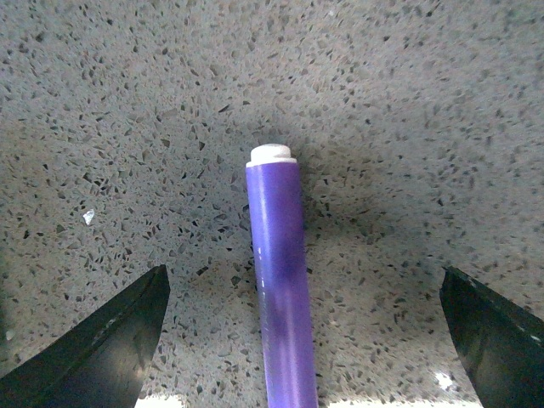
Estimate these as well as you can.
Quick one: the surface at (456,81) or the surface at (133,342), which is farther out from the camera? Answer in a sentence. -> It would be the surface at (456,81).
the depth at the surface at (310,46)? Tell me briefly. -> 10.8 cm, roughly.
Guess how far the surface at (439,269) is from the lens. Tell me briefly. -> Approximately 10.8 cm.
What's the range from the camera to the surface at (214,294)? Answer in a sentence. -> The surface at (214,294) sits about 10.8 cm away.
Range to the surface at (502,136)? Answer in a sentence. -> I'd say 10.8 cm.
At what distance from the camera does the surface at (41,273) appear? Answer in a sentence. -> The surface at (41,273) sits about 10.8 cm away.
